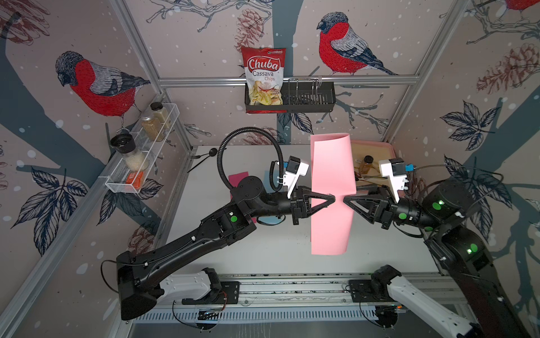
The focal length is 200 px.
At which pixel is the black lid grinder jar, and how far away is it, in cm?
(124, 143), 65.0 cm
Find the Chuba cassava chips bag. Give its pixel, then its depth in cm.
(263, 68), 83.3 cm
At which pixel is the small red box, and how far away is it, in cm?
(136, 180), 66.4 cm
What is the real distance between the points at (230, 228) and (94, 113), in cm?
59.8
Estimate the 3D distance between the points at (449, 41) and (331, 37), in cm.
45.6
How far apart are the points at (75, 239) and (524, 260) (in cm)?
122.5
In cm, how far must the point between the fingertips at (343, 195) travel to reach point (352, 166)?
7.9
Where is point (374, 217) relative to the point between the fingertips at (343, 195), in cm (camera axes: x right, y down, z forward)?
5.2, 4.0, -4.9
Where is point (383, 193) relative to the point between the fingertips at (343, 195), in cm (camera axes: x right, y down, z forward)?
7.8, -1.0, -3.5
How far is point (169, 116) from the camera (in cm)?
86.3
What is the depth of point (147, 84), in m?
0.903
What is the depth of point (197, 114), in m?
1.132
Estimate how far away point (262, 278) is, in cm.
78.3
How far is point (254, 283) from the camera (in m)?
0.776
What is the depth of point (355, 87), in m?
1.018
